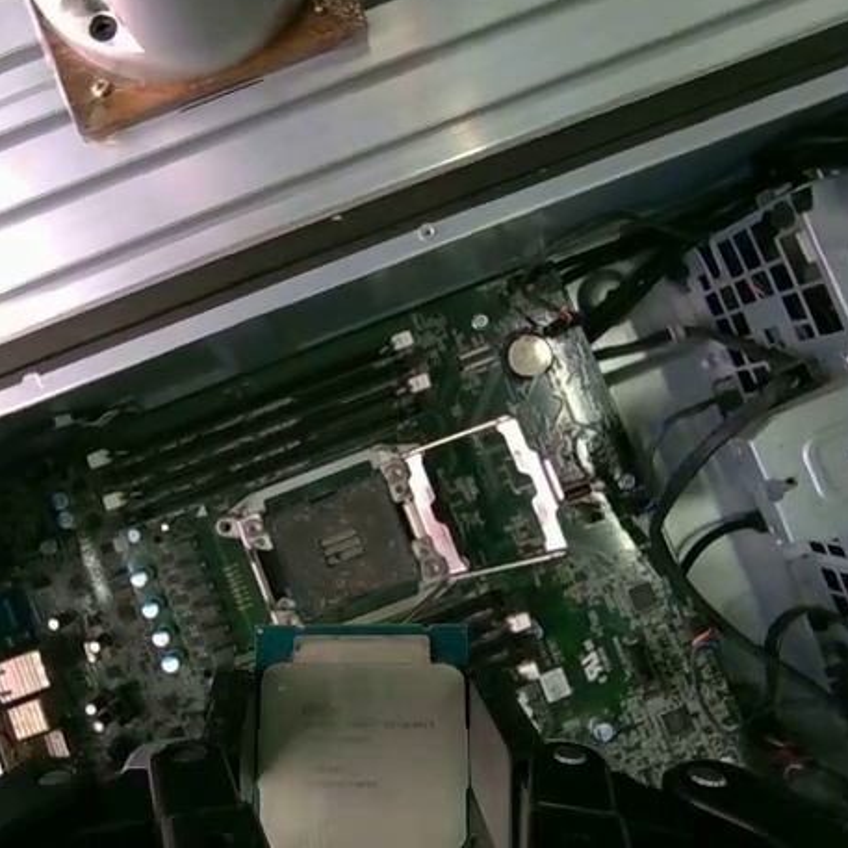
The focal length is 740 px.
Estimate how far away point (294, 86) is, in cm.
37.9
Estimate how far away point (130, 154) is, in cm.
37.9
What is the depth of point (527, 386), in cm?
34.6
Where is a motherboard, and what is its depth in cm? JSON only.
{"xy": [431, 466], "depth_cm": 34.4}
